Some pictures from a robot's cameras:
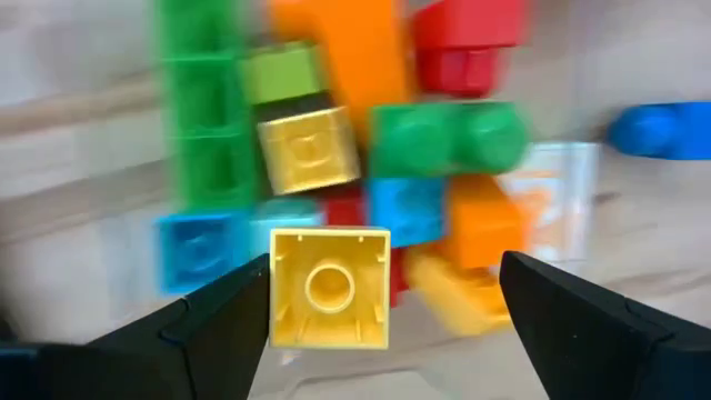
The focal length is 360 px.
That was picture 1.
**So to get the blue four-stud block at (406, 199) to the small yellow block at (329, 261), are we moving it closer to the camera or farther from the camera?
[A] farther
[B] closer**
B

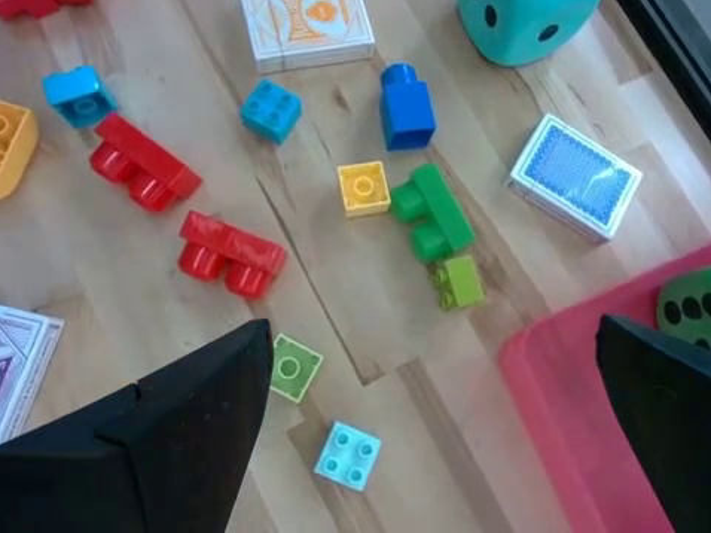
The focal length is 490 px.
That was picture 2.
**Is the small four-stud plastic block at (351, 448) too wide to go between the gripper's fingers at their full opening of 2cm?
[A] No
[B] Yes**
B

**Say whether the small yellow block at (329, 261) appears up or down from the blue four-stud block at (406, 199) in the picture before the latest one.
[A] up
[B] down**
B

